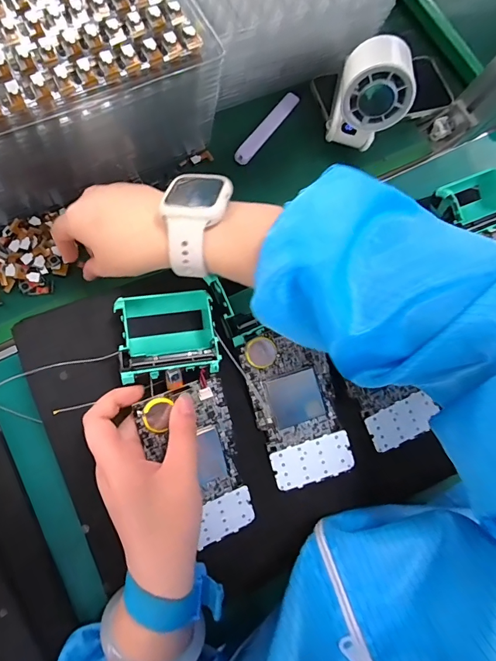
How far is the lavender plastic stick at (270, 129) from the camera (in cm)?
41.8
